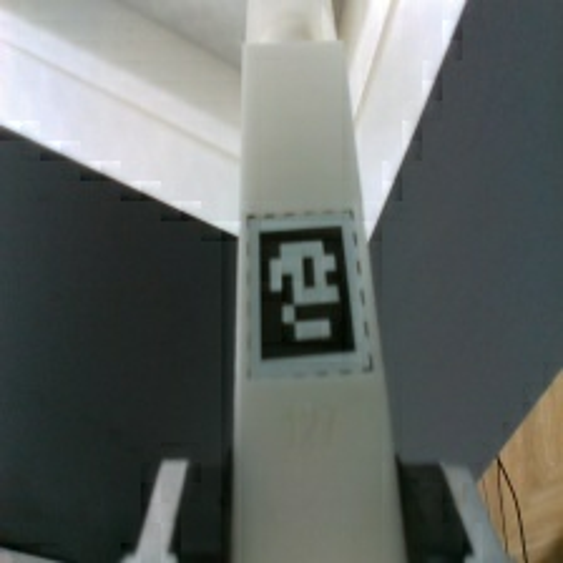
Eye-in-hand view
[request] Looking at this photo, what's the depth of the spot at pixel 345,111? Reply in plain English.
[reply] The spot at pixel 345,111 has a depth from the camera of 9.5 cm.
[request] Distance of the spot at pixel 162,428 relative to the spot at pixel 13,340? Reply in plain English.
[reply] The spot at pixel 162,428 lies at a distance from the spot at pixel 13,340 of about 9.2 cm.
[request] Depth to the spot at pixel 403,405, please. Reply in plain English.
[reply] In this image, the depth of the spot at pixel 403,405 is roughly 26.8 cm.
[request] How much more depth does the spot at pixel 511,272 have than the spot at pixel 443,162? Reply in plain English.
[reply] Behind the spot at pixel 443,162, at a greater camera distance, sits the spot at pixel 511,272, by 3.0 cm.
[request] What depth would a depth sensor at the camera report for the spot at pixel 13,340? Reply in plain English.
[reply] The z-distance from the camera to the spot at pixel 13,340 is 23.3 cm.
